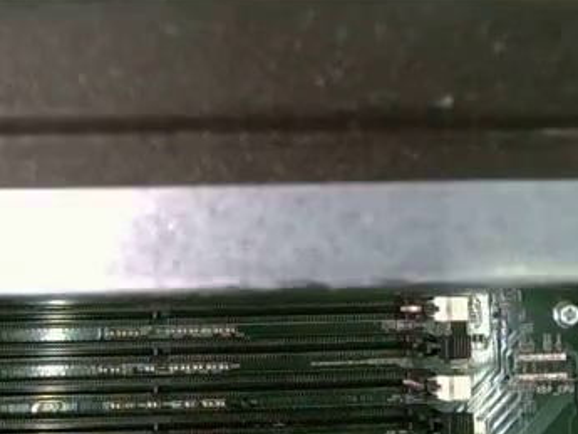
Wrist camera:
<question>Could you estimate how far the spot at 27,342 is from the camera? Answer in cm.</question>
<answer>18.1</answer>
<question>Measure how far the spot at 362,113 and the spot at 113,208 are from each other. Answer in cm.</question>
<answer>1.6</answer>
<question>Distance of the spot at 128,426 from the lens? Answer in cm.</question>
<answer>18.0</answer>
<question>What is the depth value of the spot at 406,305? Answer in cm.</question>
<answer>18.7</answer>
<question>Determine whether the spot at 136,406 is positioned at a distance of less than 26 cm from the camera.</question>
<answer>yes</answer>
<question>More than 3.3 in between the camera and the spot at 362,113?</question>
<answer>no</answer>
